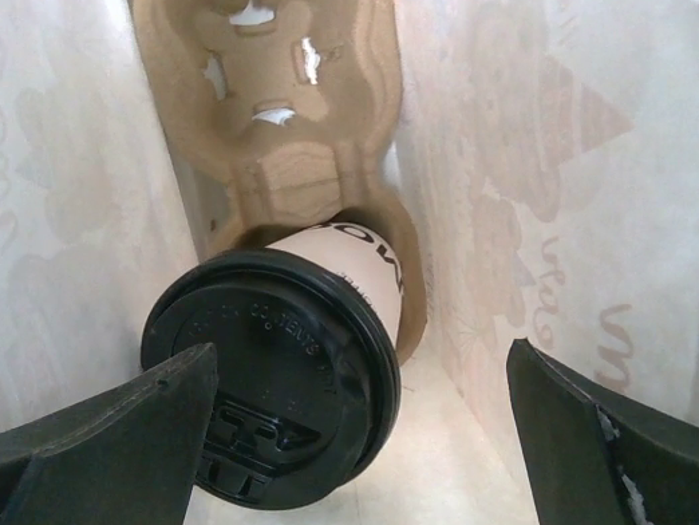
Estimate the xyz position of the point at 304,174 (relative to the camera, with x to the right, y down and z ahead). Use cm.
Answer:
(-2.4, -4.7, 28.7)

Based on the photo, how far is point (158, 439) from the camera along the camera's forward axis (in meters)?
0.11

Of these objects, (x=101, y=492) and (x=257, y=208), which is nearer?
(x=101, y=492)

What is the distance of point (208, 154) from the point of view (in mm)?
279

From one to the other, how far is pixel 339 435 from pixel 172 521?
0.06m

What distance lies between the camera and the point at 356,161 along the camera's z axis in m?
0.29

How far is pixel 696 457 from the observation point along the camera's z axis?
68 mm

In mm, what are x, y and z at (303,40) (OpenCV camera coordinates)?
(-23, -111, 271)

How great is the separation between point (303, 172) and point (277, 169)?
0.044 feet

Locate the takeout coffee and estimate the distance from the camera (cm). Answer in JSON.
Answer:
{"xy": [273, 397], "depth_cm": 15.8}

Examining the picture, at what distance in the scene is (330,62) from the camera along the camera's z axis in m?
0.27

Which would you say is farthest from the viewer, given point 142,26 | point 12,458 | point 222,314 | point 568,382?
point 142,26

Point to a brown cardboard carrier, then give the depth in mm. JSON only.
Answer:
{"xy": [267, 122], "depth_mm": 278}

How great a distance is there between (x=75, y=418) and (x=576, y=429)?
92 mm

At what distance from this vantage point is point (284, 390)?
0.16 meters

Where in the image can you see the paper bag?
(581, 162)

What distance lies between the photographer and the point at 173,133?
27.4 cm

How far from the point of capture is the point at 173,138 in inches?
10.81

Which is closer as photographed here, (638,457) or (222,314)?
(638,457)

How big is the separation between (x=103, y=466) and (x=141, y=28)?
0.24 m
